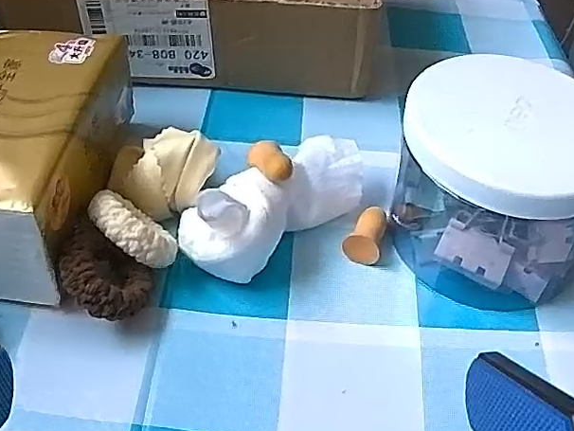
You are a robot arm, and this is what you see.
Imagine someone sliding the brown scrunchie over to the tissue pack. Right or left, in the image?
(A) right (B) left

(B)

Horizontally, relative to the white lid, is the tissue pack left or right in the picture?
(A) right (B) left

(B)

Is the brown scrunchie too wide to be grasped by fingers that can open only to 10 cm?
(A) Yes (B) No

(B)

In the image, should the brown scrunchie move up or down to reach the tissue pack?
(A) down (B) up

(B)

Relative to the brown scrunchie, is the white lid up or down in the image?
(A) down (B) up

(B)

